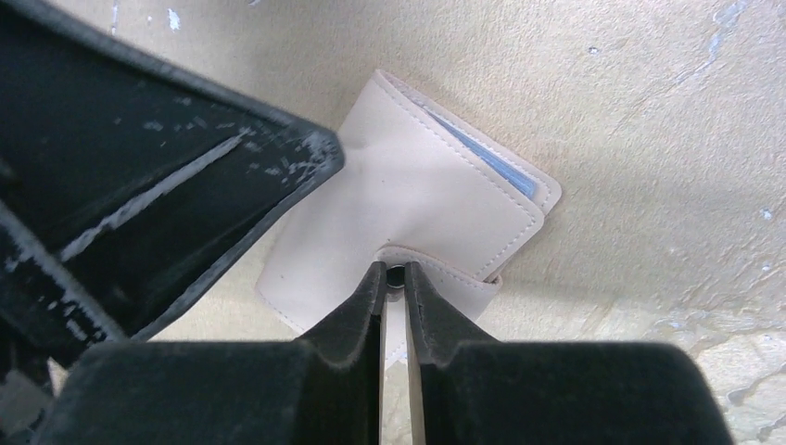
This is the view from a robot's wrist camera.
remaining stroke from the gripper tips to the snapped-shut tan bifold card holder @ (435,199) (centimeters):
1.9
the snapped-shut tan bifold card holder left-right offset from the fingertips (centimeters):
right by 1.4
